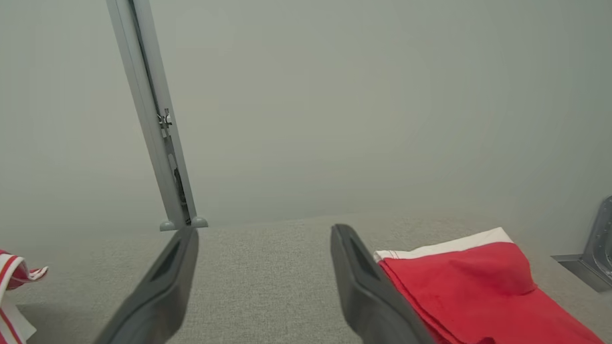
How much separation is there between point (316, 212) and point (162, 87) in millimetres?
430

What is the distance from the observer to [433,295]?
0.825 feet

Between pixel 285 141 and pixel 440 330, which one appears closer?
pixel 440 330

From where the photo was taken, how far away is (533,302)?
29.0cm

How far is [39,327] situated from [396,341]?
36.2 centimetres

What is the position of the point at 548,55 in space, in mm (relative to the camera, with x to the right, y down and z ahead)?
(448, -214, 687)

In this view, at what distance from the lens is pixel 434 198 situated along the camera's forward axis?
776mm

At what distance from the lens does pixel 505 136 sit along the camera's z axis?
74.0cm

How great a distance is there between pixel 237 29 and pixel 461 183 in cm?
56.9

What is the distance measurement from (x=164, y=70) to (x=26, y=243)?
57.9 cm

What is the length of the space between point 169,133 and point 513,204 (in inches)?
30.82

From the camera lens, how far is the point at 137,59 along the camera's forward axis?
2.073ft

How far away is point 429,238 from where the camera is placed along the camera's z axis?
1.386 ft

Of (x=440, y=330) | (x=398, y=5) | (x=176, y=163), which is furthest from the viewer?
(x=176, y=163)

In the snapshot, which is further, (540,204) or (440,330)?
(540,204)

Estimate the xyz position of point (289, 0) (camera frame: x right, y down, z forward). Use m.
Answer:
(-0.033, -0.308, 0.626)

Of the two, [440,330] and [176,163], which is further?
[176,163]

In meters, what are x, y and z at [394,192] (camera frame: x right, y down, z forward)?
(0.194, 0.046, 0.770)

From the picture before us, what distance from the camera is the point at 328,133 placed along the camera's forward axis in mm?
715

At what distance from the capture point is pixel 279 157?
726 millimetres

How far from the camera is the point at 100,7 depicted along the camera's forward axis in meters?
0.589

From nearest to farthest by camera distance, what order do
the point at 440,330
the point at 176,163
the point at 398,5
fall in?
the point at 440,330
the point at 398,5
the point at 176,163

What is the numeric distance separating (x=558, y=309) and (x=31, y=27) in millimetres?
880
